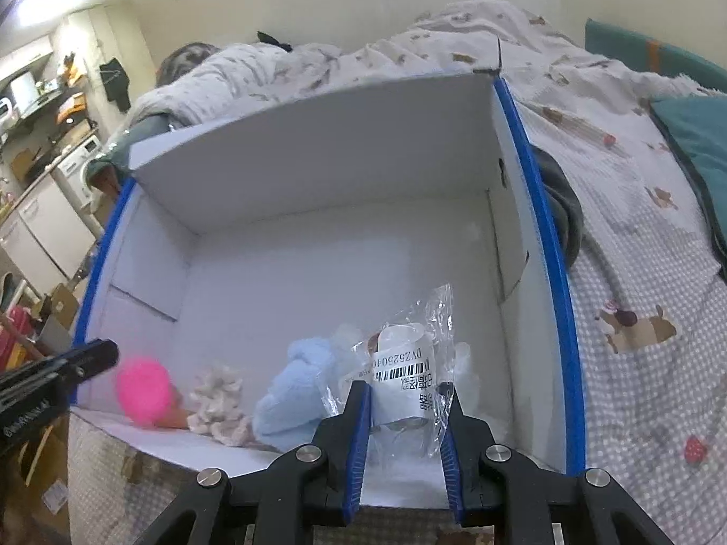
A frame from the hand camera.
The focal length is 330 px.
Estimate, in the real 3D scene, the distance from the paper tag @ (402, 372) to the white box @ (257, 232). Use a full sentence.
The distance separating the paper tag @ (402, 372) and the white box @ (257, 232) is roughly 26 cm.
Would you say the paper tag @ (402, 372) is wider than 5 cm?
no
The paper tag @ (402, 372) vs the white box, which is nearer the lens? Use a full sentence.
Between the white box and the paper tag @ (402, 372), the nearer to the camera turns out to be the paper tag.
